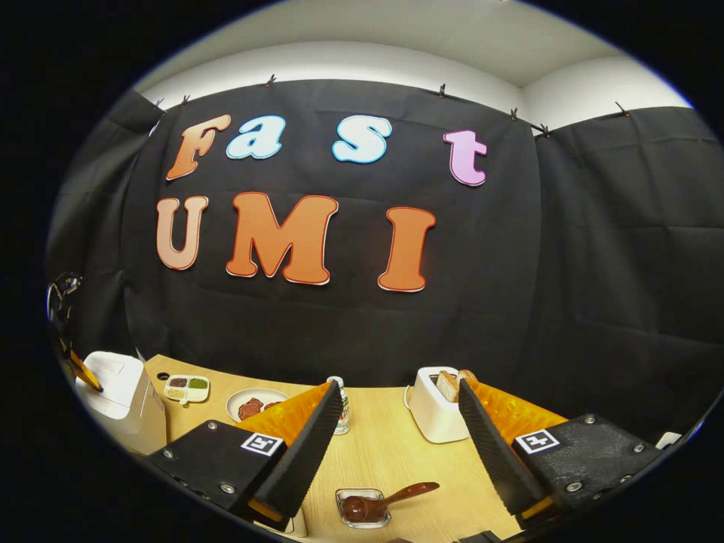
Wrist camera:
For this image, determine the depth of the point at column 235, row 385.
Around 65 cm
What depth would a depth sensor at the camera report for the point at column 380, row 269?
Around 76 cm
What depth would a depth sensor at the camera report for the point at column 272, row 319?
Around 77 cm
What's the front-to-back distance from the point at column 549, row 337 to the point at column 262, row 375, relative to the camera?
Around 13 cm
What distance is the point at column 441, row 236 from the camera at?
Around 76 cm
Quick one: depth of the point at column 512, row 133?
Around 74 cm
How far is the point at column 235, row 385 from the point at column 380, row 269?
Around 67 cm
